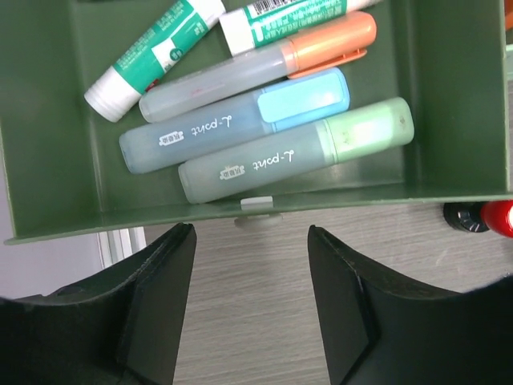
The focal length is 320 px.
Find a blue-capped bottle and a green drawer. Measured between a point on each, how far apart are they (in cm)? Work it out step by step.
Blue-capped bottle: at (248, 116), depth ≈ 15.4 cm
Green drawer: at (437, 55), depth ≈ 14.0 cm
Difference across the image ≈ 8.9 cm
Depth difference = 15.4 − 14.0 = 1.4 cm
Straight-line distance = √(difference across the image² + depth difference²) = √(8.9² + 1.4²) = 9.0 cm
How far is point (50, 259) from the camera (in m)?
0.283
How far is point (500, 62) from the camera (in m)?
0.108
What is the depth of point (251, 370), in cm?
31.5
